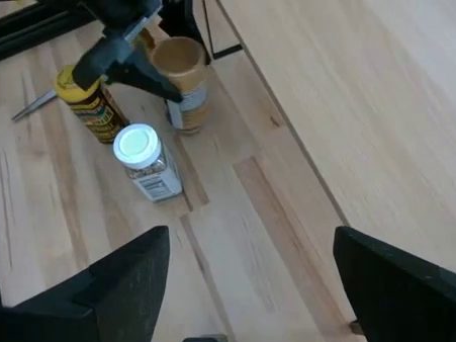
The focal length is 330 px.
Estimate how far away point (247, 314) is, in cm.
34.7
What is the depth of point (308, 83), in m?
0.275
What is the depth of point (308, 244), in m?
0.367
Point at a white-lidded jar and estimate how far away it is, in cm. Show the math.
Pixel: (142, 153)
Opposite edges: (128, 176), (167, 150)
Size in pixels = √((167 - 128)² + (176 - 150)²) = 47 px
True size ≈ 4.7 cm
Depth = focal length · true size / size in pixels = 330 · 4.7 / 47 = 33.0 cm
